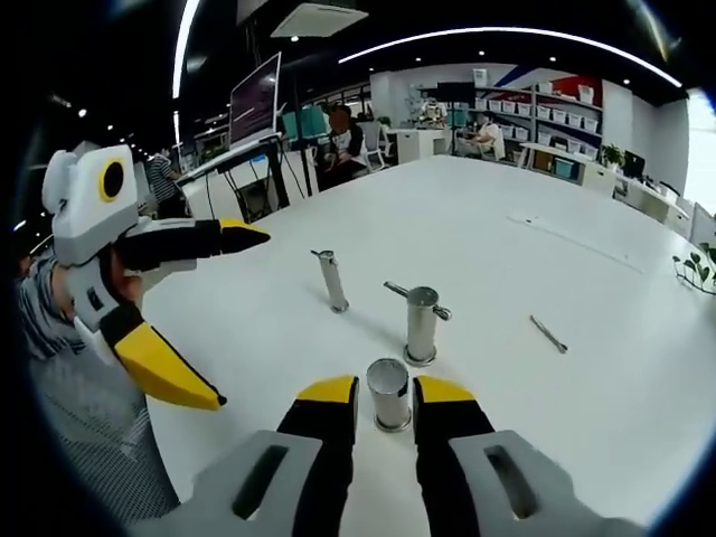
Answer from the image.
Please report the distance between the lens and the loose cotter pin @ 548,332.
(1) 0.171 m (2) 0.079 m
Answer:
(1)
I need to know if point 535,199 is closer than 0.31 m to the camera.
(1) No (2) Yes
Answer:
(1)
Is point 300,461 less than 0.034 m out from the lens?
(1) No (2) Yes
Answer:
(1)
